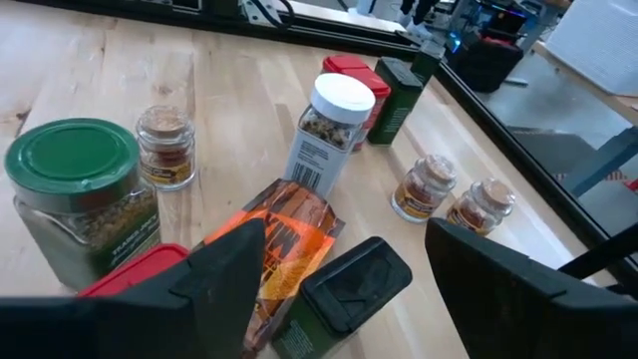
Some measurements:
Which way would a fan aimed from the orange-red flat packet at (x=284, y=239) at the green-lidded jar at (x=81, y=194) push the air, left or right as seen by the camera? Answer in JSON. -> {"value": "left"}
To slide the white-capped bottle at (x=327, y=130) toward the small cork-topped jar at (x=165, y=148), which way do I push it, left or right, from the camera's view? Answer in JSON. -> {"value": "left"}
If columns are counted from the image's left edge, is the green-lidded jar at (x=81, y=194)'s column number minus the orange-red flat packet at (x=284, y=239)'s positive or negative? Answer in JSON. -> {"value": "negative"}
